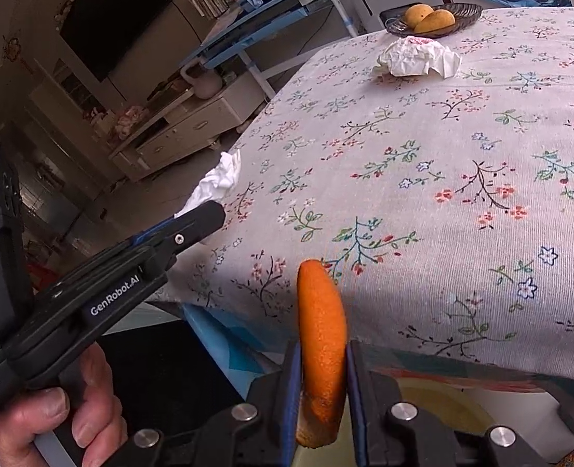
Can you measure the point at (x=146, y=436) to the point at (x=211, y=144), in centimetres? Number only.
201.2
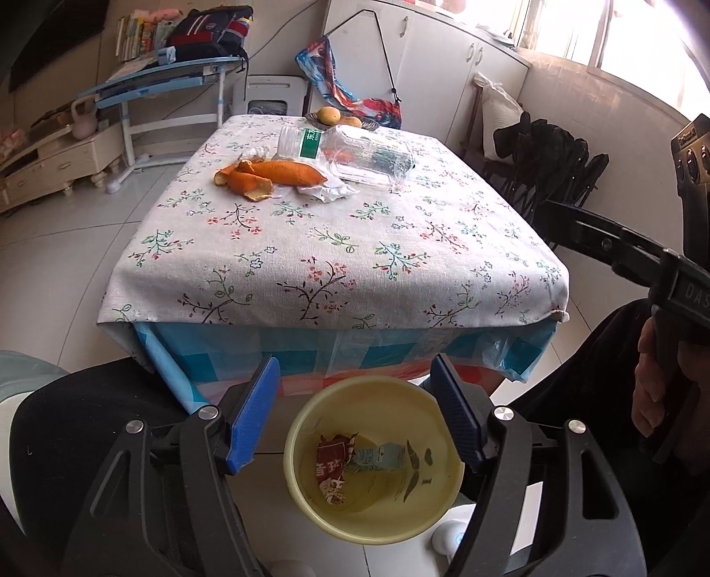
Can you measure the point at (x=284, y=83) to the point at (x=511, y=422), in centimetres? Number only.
144.5
